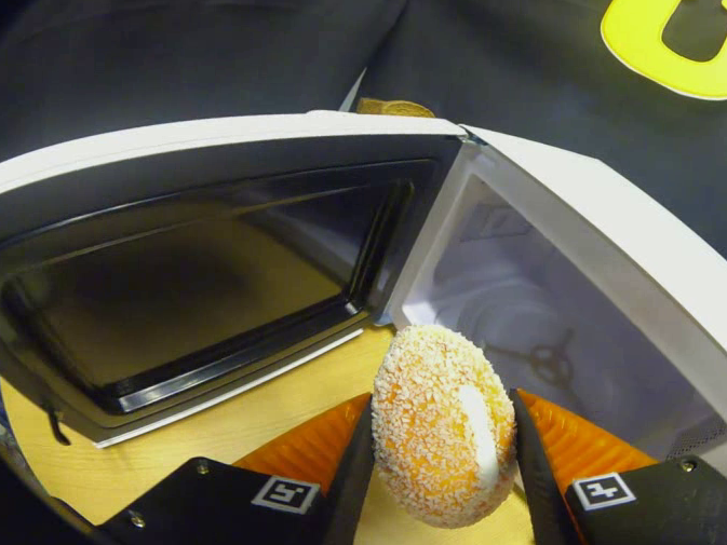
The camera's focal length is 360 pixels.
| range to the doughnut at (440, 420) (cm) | 10.9 |
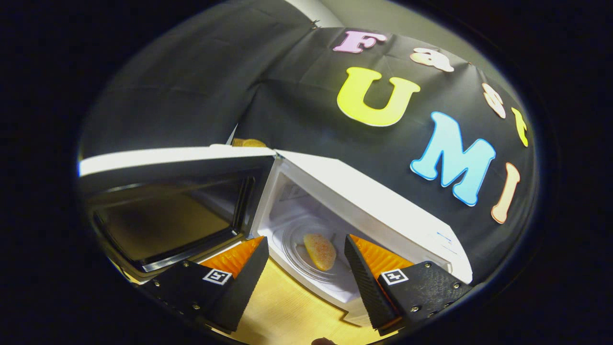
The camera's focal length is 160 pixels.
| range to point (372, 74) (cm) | 49.4 |
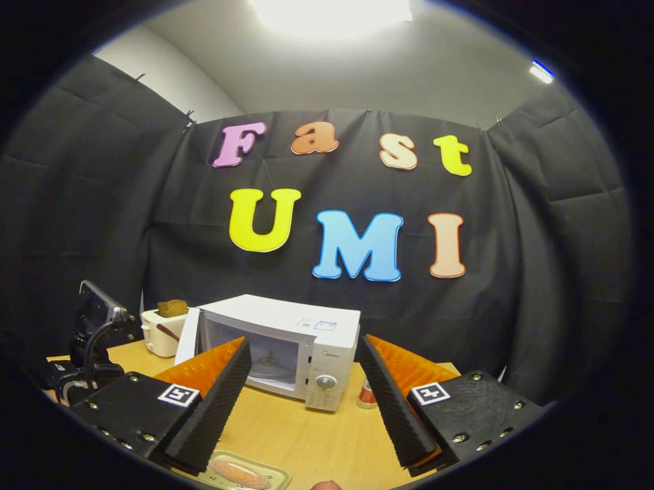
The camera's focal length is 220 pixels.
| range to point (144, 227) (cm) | 88.0 |
